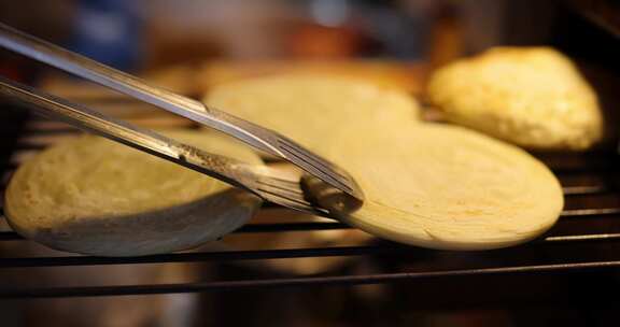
### Along the viewing direction, how far away is point (72, 62)? Roughly is fine.
437 mm

### Measure the straight-line distance from point (72, 62) to the bread in background @ (520, 97). Roughly is fine.
261 mm

### Is point (324, 132) nearer than 900 mm to the camera or not? Answer yes or no.
yes

### How far away does the bread in background @ (520, 97) sit from the point where this was shot? Roughly is fine.
564 mm

### What distance is point (332, 146) from the camera at? Roughly is fine.
550 mm

### What distance separates point (568, 41) from the camera? Roughly is fine.
627 mm

